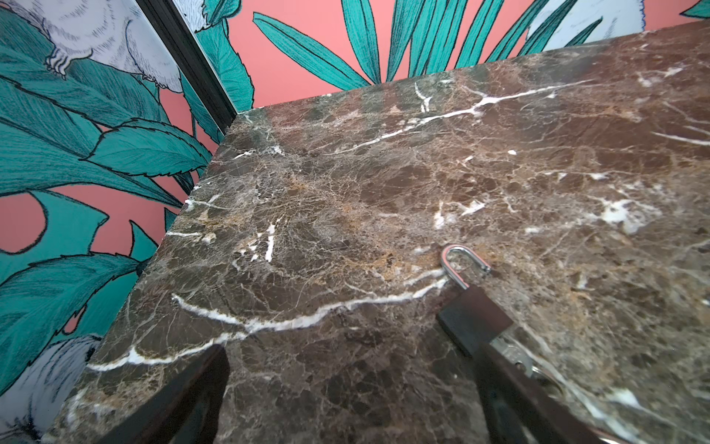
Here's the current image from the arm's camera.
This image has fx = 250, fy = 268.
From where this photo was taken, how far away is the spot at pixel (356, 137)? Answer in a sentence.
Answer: From the lens, the spot at pixel (356, 137) is about 29.6 centimetres away.
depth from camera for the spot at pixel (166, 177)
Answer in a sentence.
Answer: As far as I can tell, the spot at pixel (166, 177) is 34.5 centimetres from the camera.
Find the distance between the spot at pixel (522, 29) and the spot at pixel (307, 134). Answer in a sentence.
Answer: Measured point to point, the spot at pixel (522, 29) and the spot at pixel (307, 134) are 31.9 centimetres apart.
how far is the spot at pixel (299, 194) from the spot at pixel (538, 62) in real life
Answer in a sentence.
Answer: The Euclidean distance from the spot at pixel (538, 62) to the spot at pixel (299, 194) measures 32.3 centimetres.
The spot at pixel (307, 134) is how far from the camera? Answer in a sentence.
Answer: The camera sees the spot at pixel (307, 134) at a depth of 32.5 centimetres.
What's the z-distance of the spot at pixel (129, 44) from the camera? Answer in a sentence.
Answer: The distance between the lens and the spot at pixel (129, 44) is 31.1 centimetres.
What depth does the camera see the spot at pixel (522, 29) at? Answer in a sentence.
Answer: The photo places the spot at pixel (522, 29) at a depth of 33.6 centimetres.
